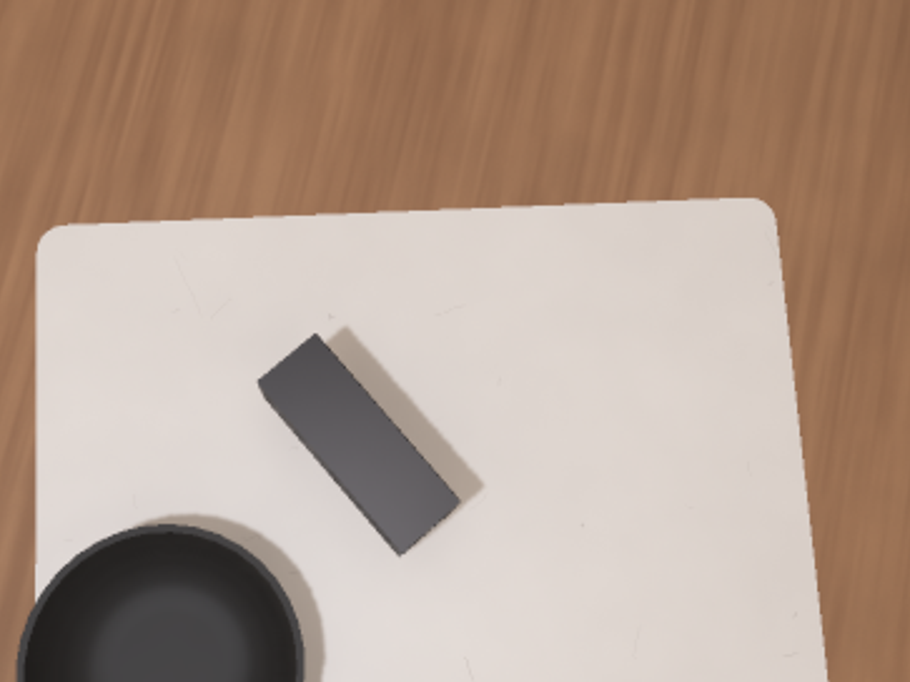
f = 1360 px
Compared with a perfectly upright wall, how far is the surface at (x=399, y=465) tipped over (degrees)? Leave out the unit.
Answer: 90
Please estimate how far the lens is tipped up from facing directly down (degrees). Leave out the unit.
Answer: 12
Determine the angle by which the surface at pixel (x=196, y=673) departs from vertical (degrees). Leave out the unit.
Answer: 90
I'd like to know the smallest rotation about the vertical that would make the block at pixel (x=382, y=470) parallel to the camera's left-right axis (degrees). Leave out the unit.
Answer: 49
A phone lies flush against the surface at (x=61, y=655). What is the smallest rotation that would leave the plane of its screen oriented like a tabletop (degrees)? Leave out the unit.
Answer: 42
